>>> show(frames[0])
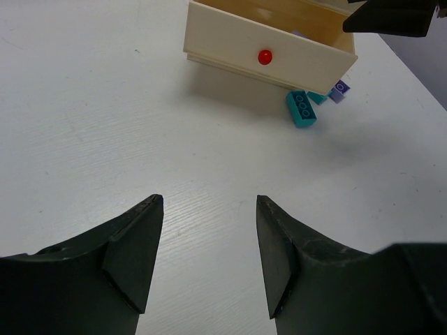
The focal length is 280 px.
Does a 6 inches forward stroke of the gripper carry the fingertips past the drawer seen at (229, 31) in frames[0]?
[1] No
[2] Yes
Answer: 1
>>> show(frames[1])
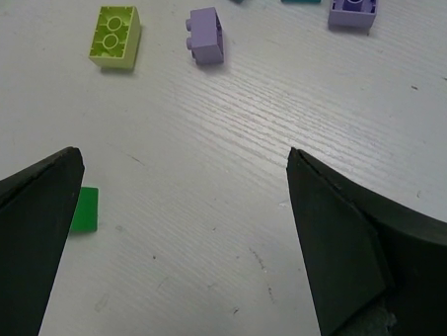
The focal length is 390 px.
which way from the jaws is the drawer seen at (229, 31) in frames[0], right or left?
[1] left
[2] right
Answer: 2
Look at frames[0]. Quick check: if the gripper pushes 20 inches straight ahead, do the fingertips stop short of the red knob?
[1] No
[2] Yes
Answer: 1
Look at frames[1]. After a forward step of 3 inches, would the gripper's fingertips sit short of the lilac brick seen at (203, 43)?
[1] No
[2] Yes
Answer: 2
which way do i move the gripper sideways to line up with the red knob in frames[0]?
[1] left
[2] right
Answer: 2
